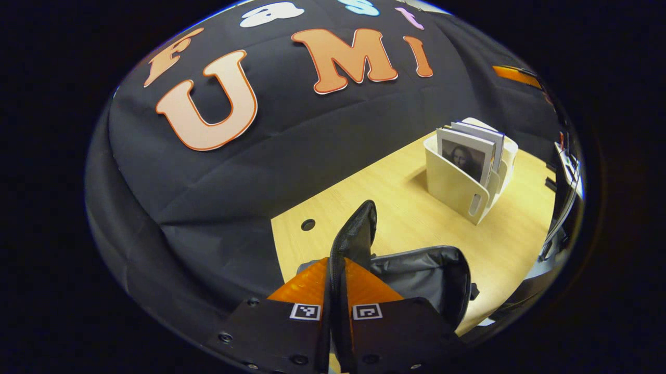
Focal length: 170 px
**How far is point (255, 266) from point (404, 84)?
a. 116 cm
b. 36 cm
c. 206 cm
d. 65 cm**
a

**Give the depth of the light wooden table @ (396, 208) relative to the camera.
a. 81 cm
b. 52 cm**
b

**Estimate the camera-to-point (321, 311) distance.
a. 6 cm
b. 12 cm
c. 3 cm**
a

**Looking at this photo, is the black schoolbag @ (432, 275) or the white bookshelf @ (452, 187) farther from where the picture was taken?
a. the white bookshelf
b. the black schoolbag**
a

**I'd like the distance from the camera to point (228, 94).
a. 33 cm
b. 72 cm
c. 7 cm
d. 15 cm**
a

